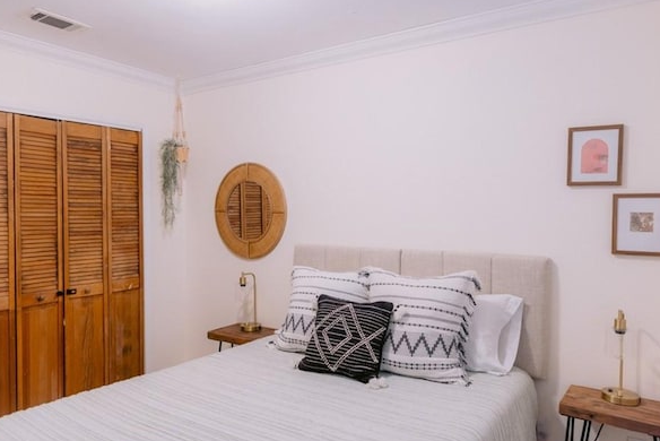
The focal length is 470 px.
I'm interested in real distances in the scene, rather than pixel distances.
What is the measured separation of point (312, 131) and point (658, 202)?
77.8 inches

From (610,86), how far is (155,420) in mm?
2453

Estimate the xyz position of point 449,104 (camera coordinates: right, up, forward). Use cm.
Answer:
(67, 65, 263)

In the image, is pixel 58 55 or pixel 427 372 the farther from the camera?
pixel 58 55

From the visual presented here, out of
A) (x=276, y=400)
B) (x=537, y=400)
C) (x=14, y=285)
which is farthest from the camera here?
(x=14, y=285)

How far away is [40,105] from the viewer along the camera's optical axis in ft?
9.59

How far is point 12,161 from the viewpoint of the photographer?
279 centimetres

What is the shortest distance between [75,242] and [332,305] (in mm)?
1878

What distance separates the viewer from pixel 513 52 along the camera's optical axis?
244cm

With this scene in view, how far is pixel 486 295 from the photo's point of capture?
94.1 inches

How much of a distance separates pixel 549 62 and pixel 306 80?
1503 mm

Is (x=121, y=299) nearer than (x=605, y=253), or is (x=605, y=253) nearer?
(x=605, y=253)

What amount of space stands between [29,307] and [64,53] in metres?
1.61

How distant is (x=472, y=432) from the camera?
1638mm

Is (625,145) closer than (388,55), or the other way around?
(625,145)

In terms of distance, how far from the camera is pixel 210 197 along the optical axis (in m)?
3.71

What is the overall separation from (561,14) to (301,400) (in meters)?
2.19

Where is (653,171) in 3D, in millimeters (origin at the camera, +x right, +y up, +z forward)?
(1463, 222, 2119)

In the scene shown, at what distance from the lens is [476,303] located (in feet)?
7.68

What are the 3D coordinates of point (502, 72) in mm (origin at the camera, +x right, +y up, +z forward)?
(909, 777, 2478)

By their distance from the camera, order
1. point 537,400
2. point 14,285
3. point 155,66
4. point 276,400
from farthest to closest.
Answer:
point 155,66 → point 14,285 → point 537,400 → point 276,400

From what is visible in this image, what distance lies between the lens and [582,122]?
2.28m

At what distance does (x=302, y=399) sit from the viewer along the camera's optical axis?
1923 millimetres
